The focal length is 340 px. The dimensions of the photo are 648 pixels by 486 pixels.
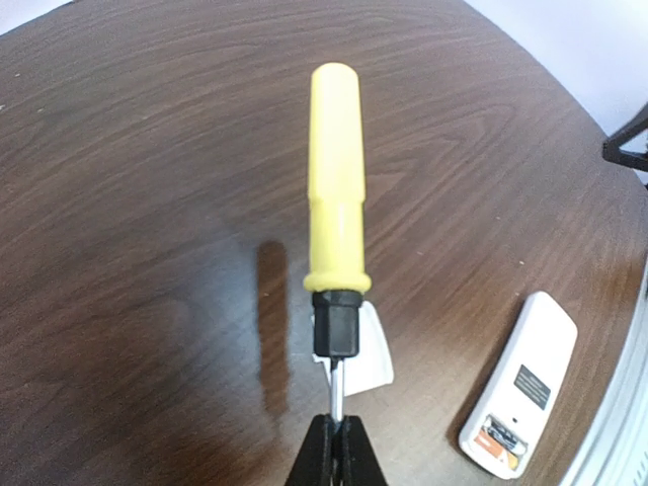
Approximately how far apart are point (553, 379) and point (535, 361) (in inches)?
0.90

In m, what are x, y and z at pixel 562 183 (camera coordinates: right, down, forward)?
(0.259, -0.078, 0.318)

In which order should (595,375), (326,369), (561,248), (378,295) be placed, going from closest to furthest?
1. (326,369)
2. (378,295)
3. (595,375)
4. (561,248)

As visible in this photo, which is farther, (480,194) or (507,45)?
(507,45)

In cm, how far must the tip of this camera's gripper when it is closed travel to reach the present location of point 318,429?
1.5

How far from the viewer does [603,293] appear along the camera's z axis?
26.9 cm

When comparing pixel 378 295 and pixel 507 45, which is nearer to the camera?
pixel 378 295

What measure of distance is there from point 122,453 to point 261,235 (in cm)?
14.9

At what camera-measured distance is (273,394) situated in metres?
0.167

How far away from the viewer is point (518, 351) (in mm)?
195

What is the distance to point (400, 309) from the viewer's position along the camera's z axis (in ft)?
0.676

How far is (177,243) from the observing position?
0.187 meters

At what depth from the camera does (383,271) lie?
21.3 centimetres

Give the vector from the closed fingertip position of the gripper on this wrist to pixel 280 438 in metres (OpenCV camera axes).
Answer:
(-0.028, 0.044, 0.065)

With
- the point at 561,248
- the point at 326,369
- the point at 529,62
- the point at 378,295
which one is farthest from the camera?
the point at 529,62

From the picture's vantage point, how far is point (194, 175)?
8.18 inches

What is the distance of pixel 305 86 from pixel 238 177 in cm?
11.4

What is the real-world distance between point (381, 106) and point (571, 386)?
28.9 centimetres

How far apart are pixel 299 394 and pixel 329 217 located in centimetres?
11.6

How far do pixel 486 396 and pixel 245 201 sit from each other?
0.640 ft

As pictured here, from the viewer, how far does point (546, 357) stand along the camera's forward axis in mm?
199

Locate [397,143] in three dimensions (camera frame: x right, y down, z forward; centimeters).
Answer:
(5.3, -9.0, 26.7)

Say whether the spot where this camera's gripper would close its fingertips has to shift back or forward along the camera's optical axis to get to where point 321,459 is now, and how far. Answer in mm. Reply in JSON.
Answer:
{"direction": "back", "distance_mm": 25}

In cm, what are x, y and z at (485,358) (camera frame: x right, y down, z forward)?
(10.3, 7.1, 20.6)

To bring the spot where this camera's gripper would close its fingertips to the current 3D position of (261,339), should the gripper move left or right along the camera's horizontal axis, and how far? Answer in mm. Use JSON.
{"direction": "left", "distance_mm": 39}

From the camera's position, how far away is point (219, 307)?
0.179m

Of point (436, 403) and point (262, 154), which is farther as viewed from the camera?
point (262, 154)
